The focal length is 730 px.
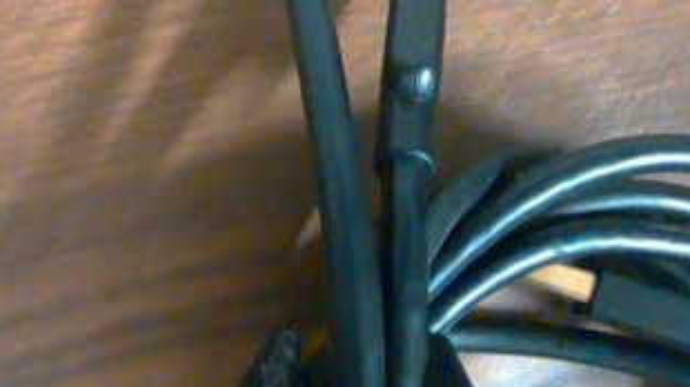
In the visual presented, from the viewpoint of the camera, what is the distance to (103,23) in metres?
0.113

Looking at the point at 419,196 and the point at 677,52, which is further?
the point at 677,52

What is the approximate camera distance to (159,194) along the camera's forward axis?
11.3 centimetres

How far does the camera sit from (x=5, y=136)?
109mm

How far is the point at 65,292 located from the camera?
110 millimetres

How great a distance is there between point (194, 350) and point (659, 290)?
7.2 centimetres

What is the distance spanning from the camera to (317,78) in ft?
0.283

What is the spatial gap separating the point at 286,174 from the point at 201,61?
2.3cm

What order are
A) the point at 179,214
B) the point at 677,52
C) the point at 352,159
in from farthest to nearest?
the point at 677,52, the point at 179,214, the point at 352,159

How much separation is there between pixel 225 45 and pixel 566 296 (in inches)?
2.74

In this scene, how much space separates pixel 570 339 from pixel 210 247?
0.058 meters

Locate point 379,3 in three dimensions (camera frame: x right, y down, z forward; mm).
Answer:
(6, -33, 123)

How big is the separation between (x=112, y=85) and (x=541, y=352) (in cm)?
7.9

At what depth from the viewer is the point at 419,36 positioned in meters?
0.096

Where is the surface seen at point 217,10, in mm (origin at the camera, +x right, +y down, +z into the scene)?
(-21, -30, 117)

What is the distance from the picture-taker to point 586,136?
129mm

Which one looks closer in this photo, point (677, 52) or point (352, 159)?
point (352, 159)

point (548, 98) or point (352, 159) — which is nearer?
point (352, 159)

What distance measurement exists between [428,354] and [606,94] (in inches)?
2.72

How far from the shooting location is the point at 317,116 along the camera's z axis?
0.085 meters

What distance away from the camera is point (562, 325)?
0.383 ft

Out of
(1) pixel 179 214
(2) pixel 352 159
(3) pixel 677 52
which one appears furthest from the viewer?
(3) pixel 677 52

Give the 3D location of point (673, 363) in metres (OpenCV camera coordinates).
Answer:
(0.051, 0.026, 0.113)
